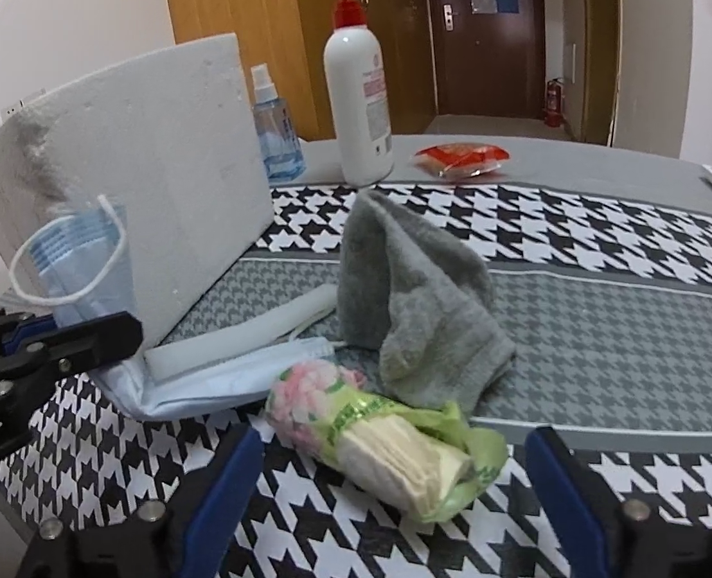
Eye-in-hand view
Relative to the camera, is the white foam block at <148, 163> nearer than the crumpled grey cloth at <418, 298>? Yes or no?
no

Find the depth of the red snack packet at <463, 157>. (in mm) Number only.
321

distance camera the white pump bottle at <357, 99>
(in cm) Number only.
30.4

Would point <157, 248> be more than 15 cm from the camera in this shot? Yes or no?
yes

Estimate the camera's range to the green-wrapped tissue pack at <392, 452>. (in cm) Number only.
9.8

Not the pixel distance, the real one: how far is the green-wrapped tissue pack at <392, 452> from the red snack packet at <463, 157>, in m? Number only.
0.286

